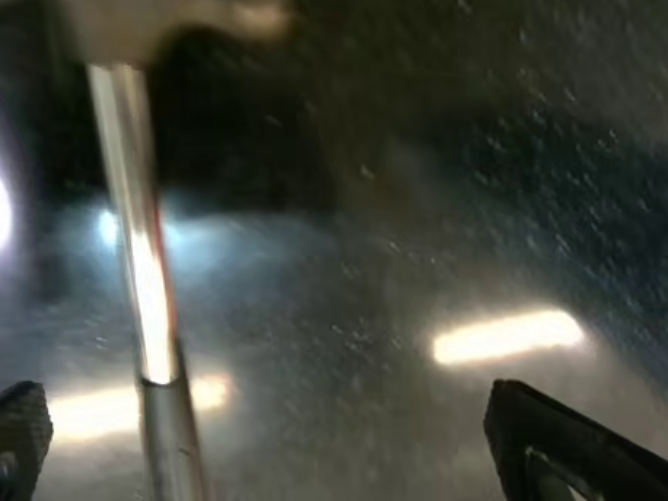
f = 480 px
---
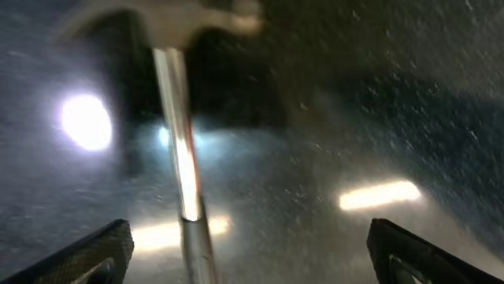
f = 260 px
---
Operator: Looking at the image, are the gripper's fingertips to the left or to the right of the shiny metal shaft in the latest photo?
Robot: Right.
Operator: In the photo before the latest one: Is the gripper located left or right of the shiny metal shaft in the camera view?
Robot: Right.
